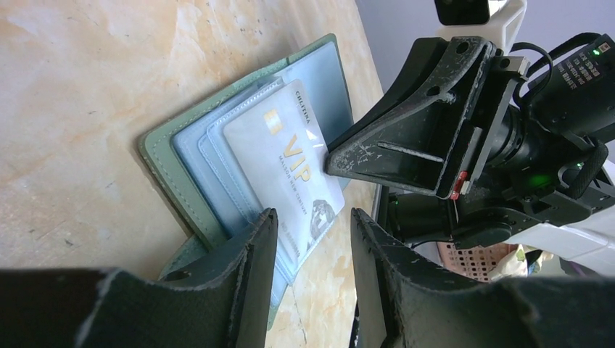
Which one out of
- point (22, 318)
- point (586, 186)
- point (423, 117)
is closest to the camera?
point (22, 318)

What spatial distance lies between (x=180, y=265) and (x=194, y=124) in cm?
5.3

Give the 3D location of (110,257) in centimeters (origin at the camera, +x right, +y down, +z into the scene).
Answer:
(-6.0, 2.5, 9.2)

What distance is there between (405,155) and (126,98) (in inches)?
6.19

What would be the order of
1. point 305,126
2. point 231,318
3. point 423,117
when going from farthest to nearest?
point 423,117, point 305,126, point 231,318

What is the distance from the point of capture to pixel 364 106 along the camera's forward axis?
0.406 m

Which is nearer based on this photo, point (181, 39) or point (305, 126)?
point (181, 39)

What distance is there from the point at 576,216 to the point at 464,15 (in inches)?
7.94

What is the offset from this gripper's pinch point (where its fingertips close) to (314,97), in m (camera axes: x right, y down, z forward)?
(0.001, -0.066, 0.042)

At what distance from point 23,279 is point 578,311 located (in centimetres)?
5.7

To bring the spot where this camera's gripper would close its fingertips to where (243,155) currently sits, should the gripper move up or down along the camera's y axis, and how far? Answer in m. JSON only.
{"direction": "up", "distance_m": 0.027}

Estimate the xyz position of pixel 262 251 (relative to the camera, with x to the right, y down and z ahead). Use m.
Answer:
(-0.017, 0.026, 0.106)

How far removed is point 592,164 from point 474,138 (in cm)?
13.0

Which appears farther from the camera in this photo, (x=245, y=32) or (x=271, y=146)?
(x=245, y=32)

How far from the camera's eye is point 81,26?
0.097 m

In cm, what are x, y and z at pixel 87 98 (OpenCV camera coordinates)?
(-6.8, -2.3, 9.4)

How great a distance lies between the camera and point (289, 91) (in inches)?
6.31

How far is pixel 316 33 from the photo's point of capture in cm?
29.0

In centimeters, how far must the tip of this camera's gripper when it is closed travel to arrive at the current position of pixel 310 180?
2.9

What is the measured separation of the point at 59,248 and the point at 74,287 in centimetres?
6.5

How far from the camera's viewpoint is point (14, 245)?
0.241ft

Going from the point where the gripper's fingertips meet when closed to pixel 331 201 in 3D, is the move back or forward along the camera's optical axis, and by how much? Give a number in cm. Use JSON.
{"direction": "forward", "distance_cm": 4.2}

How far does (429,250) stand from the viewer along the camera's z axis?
675 millimetres

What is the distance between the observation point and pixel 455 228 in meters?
0.339

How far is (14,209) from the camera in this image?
0.075m

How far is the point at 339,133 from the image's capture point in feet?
0.717

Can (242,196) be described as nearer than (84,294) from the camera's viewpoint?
No
